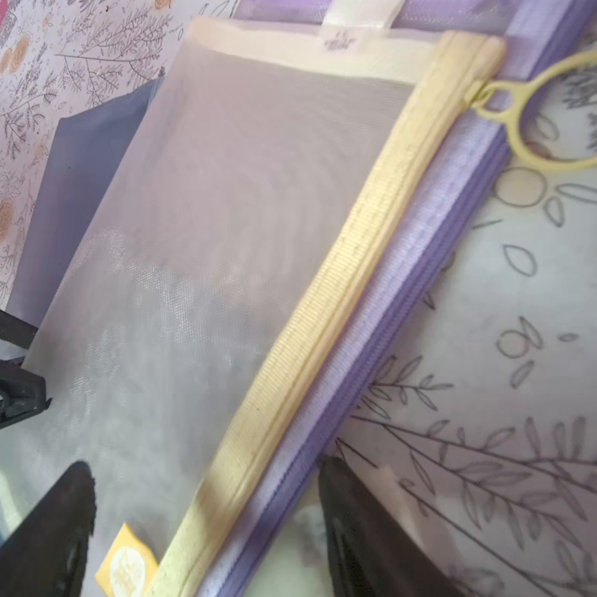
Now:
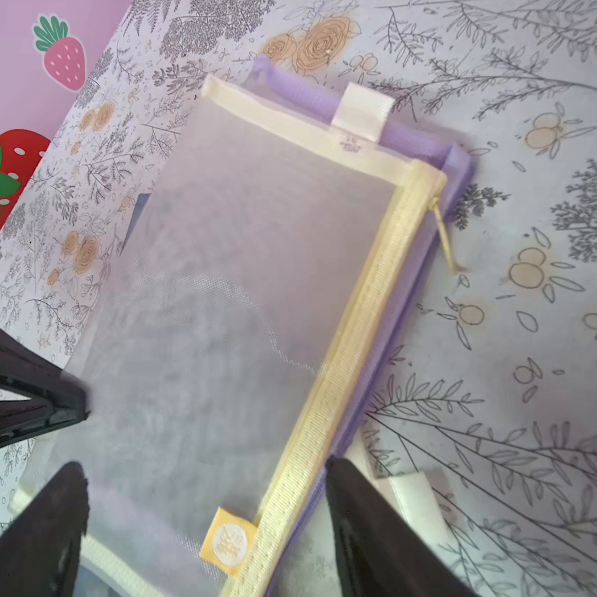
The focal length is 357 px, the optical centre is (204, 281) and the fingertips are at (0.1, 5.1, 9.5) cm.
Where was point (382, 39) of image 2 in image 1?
out of view
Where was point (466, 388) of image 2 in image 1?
[426, 368]
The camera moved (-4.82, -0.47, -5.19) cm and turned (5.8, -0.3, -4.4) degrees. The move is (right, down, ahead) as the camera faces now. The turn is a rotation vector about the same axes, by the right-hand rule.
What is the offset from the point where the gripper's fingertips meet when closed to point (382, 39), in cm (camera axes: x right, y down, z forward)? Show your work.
Same point in image 1: out of view, so can't triangulate
Depth ≈ 22.5 cm
Right of the camera ≈ 11.3 cm
Down from the camera ≈ -14.3 cm
From the fingertips = (right, down, depth) − fingertips = (11.3, -14.3, 22.5) − (0.1, 5.1, 9.5) = (11.2, -19.4, 13.0) cm
Between the fingers? no
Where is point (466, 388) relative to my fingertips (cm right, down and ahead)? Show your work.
Same point in image 1: (426, 368)
Lens distortion: small
Without the rotation = (426, 368) rotated by (-5.8, 0.3, 4.4) degrees = (427, 425)
Shift in x = 427 − 466 = -39 px
Pixels from centre = 427 − 204 = 223 px
Depth = (focal length × move right − pixels from centre × move ahead) ÷ shift = (357 × (-4.82) − 223 × (-5.19)) ÷ (-39) = (-1720.74 − (-1157.37)) ÷ (-39) = -563.37 ÷ (-39) = 14.4 cm
Right of the camera ≈ 10.6 cm
Down from the camera ≈ 4.0 cm
From the fingertips = (right, down, depth) − fingertips = (10.6, 4.0, 14.4) − (0.1, 5.1, 9.5) = (10.5, -1.1, 4.9) cm
Between the fingers? no
